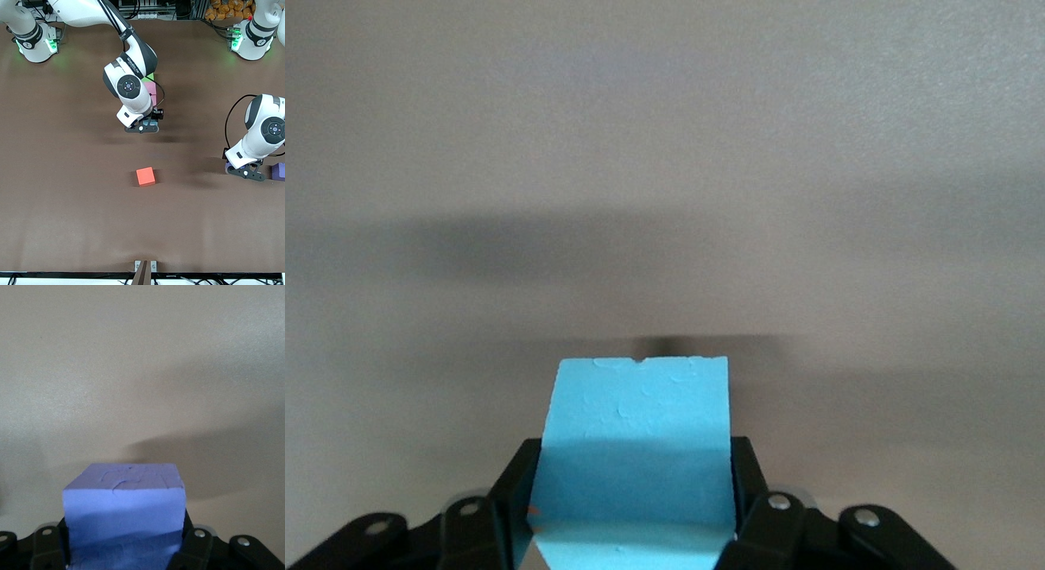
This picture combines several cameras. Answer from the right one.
Report fingertip-to-light blue block at 638,452 range. Give it in cm. Answer: I estimate 2.7cm.
